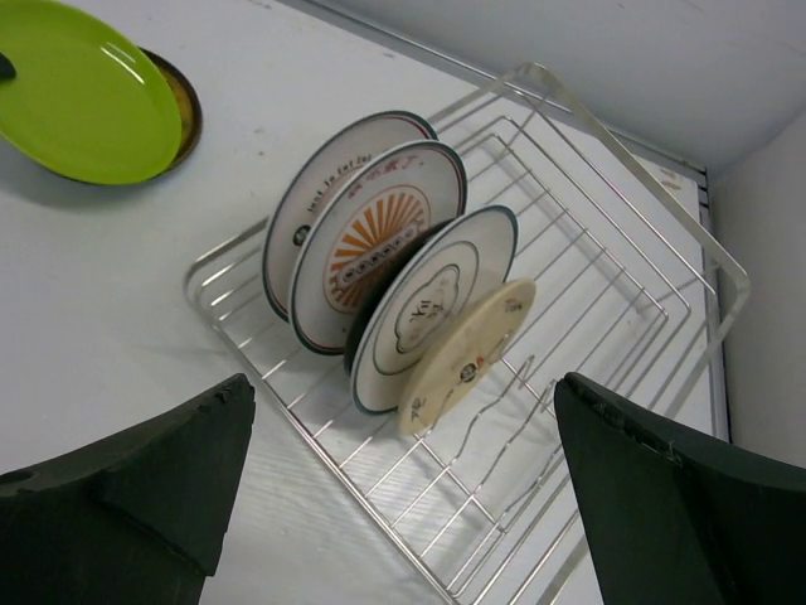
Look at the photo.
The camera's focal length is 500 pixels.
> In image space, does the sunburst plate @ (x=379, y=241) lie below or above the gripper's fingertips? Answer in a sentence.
In the shot, the sunburst plate @ (x=379, y=241) is above the gripper's fingertips.
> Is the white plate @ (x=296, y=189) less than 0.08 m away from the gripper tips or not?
No
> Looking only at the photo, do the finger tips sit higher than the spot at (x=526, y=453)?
Yes.
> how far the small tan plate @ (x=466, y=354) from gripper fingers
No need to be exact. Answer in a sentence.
The distance separating the small tan plate @ (x=466, y=354) from the fingertips is 0.22 m.
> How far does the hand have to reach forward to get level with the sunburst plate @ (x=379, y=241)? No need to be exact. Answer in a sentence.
The sunburst plate @ (x=379, y=241) lies ahead of the gripper tips, along the gripper axis, by 0.19 m.
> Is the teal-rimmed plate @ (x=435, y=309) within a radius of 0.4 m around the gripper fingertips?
Yes
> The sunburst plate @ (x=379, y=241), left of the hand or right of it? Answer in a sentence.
Relative to my fingers, the sunburst plate @ (x=379, y=241) is on my left.
